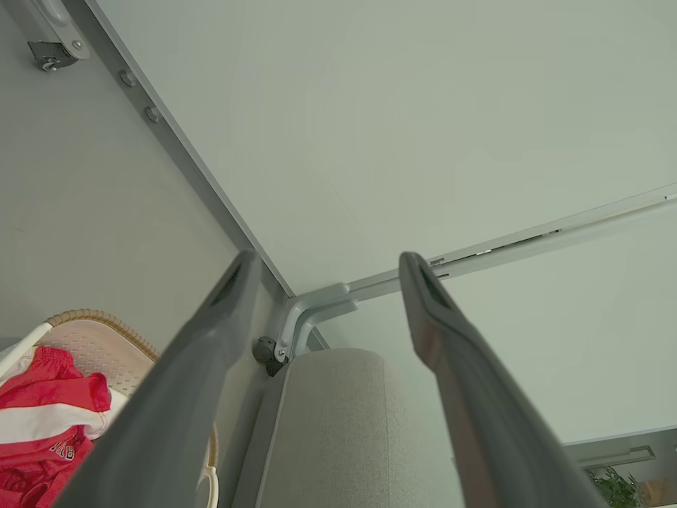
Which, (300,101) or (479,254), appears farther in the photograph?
(479,254)

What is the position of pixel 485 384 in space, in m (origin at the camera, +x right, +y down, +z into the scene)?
(0.028, 0.024, 0.067)

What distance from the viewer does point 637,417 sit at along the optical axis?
121.7cm

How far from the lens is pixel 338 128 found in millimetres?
703

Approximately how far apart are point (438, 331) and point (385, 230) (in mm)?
772

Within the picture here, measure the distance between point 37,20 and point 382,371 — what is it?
0.877 m

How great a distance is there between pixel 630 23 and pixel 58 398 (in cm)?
100.1

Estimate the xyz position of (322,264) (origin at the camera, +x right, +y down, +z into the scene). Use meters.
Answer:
(-0.042, 0.026, 0.918)

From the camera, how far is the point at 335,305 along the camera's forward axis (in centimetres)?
98.7

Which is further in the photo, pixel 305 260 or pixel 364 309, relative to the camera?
pixel 364 309

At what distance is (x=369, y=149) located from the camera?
28.55 inches

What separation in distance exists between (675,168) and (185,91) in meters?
1.017

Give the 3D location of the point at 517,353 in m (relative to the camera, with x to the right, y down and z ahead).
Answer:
(0.535, 0.299, 1.065)

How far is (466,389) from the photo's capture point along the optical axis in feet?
0.222

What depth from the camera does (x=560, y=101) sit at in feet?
2.118

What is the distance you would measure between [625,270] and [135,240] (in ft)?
3.638

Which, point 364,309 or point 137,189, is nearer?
point 137,189

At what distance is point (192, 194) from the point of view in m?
0.814

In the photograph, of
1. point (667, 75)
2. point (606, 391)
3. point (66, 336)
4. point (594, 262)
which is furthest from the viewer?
point (606, 391)

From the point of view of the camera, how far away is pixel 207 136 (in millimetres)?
729

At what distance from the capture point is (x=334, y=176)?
766 mm

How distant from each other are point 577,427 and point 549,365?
0.406 metres

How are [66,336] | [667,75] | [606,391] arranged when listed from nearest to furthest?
[66,336] < [667,75] < [606,391]
